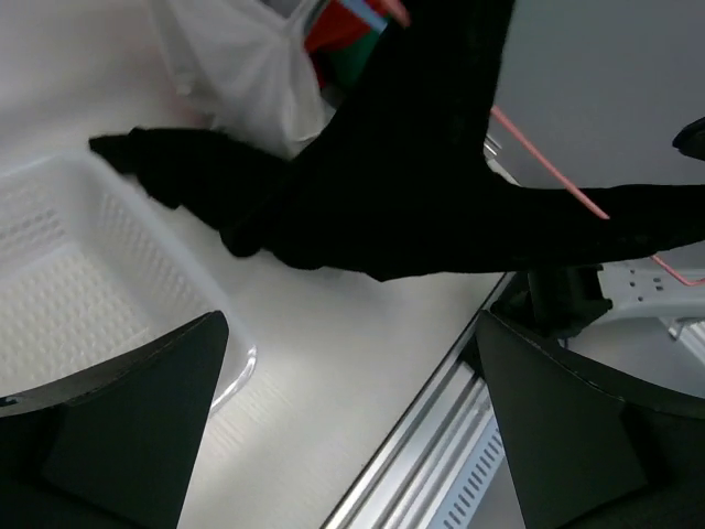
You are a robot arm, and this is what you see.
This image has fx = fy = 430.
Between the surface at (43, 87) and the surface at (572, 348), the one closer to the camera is the surface at (43, 87).
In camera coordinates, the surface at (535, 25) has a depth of 631 millimeters.
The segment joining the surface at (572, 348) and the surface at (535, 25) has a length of 480 millimeters.
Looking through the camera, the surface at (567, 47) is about 624 millimeters away.
